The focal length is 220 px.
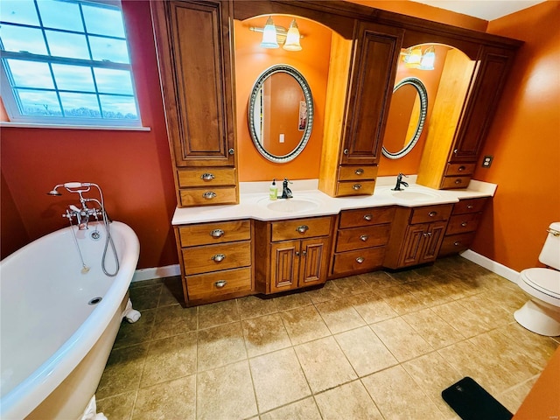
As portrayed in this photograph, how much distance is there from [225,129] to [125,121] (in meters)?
0.83

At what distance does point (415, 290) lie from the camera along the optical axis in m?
2.04

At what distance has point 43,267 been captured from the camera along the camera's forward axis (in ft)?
4.88

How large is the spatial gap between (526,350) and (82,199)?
3.31m

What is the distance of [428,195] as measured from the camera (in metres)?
2.31

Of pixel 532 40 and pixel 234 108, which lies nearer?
pixel 234 108

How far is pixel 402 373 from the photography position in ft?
4.42

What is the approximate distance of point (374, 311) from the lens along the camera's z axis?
1794mm

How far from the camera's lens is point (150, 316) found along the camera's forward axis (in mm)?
1686

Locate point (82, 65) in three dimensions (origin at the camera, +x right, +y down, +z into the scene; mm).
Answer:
(-1397, -1025, 1541)

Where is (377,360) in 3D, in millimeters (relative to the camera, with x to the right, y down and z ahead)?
(636, 978, 1418)

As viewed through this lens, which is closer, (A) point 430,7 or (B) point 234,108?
(B) point 234,108

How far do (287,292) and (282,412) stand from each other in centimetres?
87

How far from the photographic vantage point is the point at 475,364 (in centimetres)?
141

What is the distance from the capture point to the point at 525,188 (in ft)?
6.79

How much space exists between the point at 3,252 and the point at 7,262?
0.34 metres

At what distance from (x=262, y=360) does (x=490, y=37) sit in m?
3.21

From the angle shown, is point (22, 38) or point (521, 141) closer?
point (22, 38)

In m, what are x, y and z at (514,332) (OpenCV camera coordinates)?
(1.77, 0.92, 1.64)

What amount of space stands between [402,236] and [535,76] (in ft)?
6.08

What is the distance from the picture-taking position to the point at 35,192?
160 centimetres
